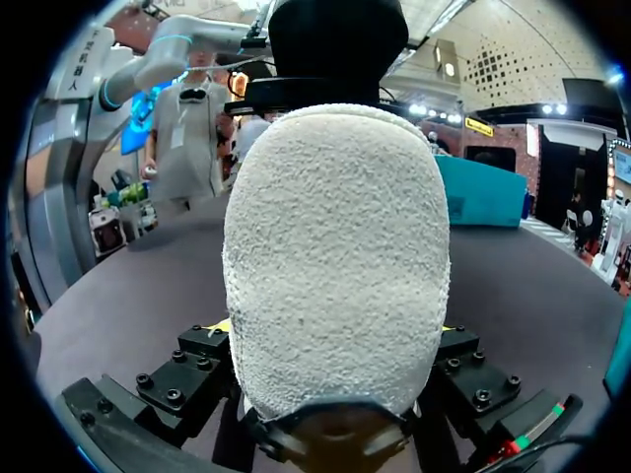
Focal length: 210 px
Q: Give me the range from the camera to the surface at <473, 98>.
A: 4.0 metres
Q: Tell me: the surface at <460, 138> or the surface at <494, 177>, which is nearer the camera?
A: the surface at <494, 177>
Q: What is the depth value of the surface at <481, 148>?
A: 4.4 metres
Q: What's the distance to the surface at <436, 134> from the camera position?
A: 3.8 metres
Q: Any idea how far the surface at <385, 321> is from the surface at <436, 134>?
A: 5.1 metres
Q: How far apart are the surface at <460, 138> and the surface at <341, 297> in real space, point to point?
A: 6.7 metres
